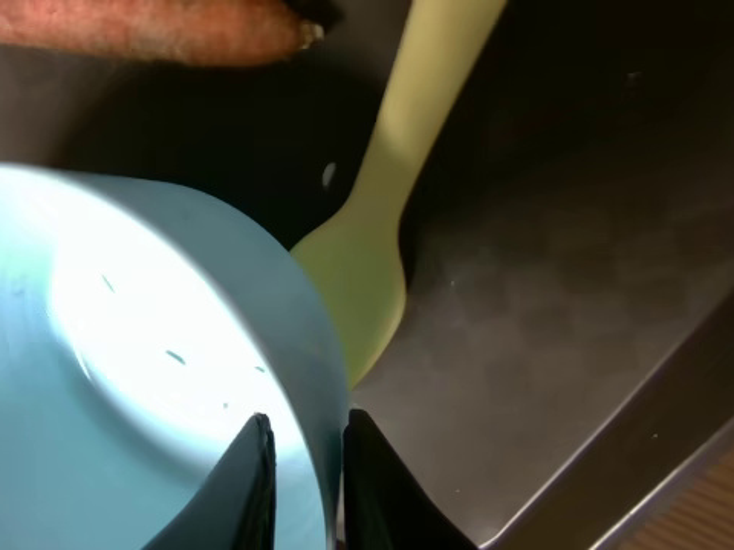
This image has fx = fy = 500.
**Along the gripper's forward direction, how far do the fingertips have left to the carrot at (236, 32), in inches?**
About 1.7 inches along the axis.

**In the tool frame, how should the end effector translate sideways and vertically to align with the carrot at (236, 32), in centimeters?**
Go 1.3 centimeters left and 7.4 centimeters up.

